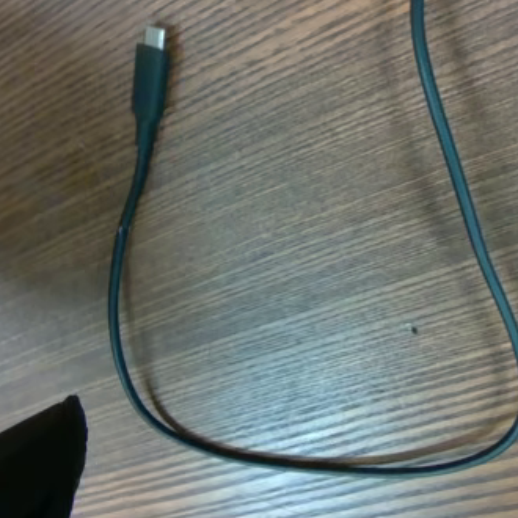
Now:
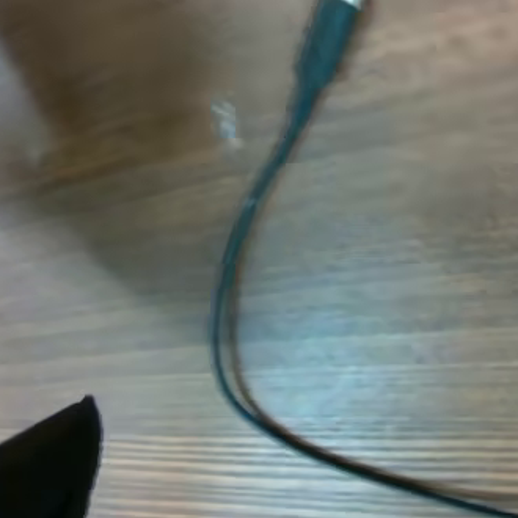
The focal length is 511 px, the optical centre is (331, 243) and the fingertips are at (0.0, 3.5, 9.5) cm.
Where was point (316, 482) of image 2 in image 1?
[247, 485]
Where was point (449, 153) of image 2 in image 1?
[271, 153]
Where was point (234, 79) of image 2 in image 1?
[91, 128]
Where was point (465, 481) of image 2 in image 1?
[371, 448]
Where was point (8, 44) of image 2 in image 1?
out of view
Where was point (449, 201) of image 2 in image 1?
[282, 194]
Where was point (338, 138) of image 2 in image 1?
[182, 160]
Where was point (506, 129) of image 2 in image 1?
[308, 124]
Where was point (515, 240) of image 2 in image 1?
[342, 216]
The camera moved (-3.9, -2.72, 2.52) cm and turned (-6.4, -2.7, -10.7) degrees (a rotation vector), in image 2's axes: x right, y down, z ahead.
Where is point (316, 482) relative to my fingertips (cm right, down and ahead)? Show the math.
Same point in image 1: (247, 485)
Lens distortion: small
Without the rotation = (247, 485) rotated by (6.4, 2.7, 10.7) degrees = (238, 401)
Disparity in y = 401 - 482 = -81 px
Pixels from centre = 401 - 243 = 158 px
Depth = (focal length · move down - pixels from centre · move ahead) / disparity = (511 · (-2.72) - 158 · 2.52) / (-81) = (-1389.92 - 398.16) / (-81) = -1788.08 / (-81) = 22.1 cm
Right of the camera = (x - centre x) · depth / focal length = (316 - 331) · 22.1 / 511 = -0.6 cm
Down from the camera = (y - centre y) · depth / focal length = (482 - 243) · 22.1 / 511 = 10.3 cm
Offset = (right, down, depth) - fingertips = (-0.6, 10.3, 22.1) - (0.0, 3.5, 9.5) = (-0.6, 6.8, 12.6) cm
Would closing now pinch that exact spot? no
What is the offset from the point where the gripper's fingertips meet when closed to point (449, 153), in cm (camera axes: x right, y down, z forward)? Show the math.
Same point in image 1: (271, 153)
Lens distortion: small
Without the rotation = (271, 153) rotated by (6.4, 2.7, 10.7) degrees = (317, 86)
Disparity in x = 317 - 449 = -132 px
Pixels from centre = 317 - 331 = -14 px
Depth = (focal length · move right - pixels from centre · move ahead) / disparity = (511 · (-3.9) - (-14) · 2.52) / (-132) = (-1992.9 - (-35.28)) / (-132) = -1957.62 / (-132) = 14.8 cm
Right of the camera = (x - centre x) · depth / focal length = (449 - 331) · 14.8 / 511 = 3.4 cm
Down from the camera = (y - centre y) · depth / focal length = (153 - 243) · 14.8 / 511 = -2.6 cm
Offset = (right, down, depth) - fingertips = (3.4, -2.6, 14.8) - (0.0, 3.5, 9.5) = (3.4, -6.1, 5.3) cm
Would closing now pinch that exact spot? no
